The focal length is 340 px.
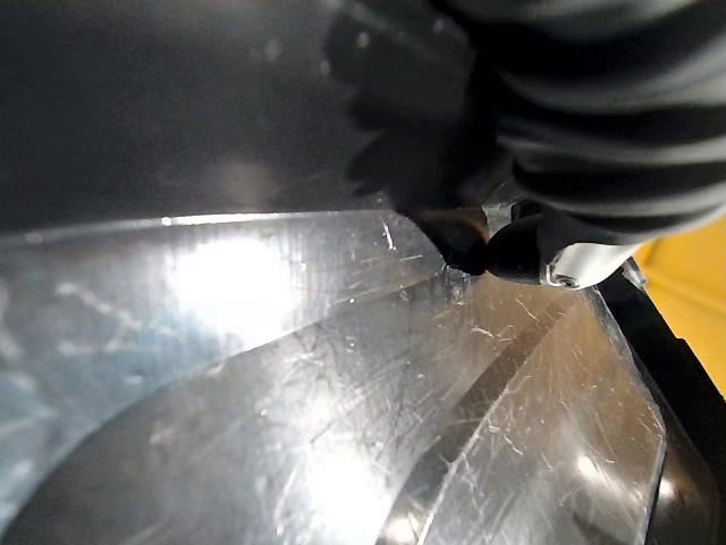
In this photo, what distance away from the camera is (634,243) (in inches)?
2.79

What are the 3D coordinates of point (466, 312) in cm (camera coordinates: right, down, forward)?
(2.7, 0.8, 9.8)

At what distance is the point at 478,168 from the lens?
0.254 ft

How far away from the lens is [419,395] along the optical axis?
0.283 ft

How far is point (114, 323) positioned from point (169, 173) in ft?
0.084

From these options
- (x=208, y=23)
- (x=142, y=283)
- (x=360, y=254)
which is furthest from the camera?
(x=360, y=254)

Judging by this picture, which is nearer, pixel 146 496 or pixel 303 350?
pixel 146 496

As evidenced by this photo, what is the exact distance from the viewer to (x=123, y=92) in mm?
42

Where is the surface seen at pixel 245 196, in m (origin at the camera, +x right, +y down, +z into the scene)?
(-0.024, -0.017, 0.066)

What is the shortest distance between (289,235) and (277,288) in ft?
0.039

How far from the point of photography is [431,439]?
8.5 centimetres

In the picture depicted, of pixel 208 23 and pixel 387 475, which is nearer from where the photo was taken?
pixel 208 23

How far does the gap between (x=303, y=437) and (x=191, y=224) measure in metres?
0.047

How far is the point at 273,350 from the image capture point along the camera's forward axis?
0.071 m

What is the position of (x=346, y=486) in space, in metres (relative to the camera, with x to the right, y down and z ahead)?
(-0.005, 0.042, 0.071)

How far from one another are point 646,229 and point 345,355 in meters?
0.065

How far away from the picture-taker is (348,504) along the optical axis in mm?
70

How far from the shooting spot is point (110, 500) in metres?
0.049

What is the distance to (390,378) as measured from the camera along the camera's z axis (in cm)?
8.3

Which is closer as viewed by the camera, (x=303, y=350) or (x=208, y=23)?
(x=208, y=23)

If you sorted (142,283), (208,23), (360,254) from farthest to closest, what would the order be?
1. (360,254)
2. (142,283)
3. (208,23)

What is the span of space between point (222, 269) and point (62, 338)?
0.083 feet

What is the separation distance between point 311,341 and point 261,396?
0.015 meters
